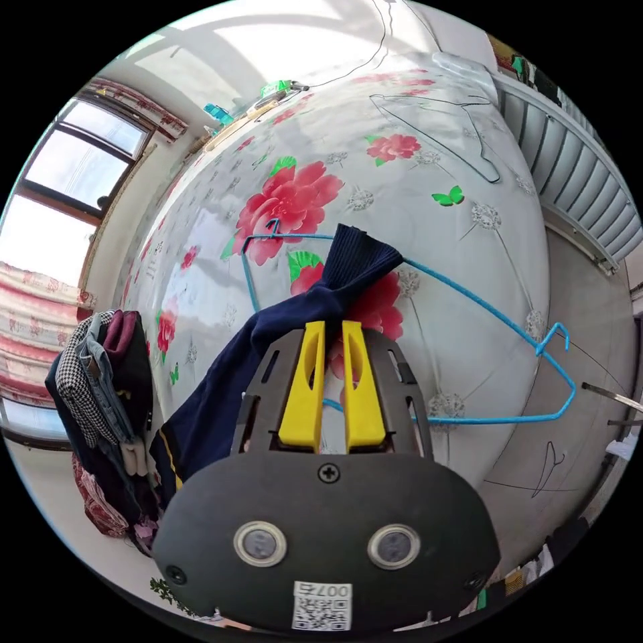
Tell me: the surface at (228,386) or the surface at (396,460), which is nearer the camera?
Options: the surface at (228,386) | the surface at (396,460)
the surface at (396,460)
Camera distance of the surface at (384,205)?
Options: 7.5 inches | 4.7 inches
7.5 inches
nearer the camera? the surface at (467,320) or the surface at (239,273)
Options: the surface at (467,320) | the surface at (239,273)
the surface at (467,320)
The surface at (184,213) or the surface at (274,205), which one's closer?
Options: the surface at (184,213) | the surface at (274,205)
the surface at (274,205)
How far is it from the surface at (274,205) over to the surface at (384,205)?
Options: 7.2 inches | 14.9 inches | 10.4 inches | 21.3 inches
7.2 inches
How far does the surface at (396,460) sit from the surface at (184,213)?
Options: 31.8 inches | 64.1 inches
31.8 inches
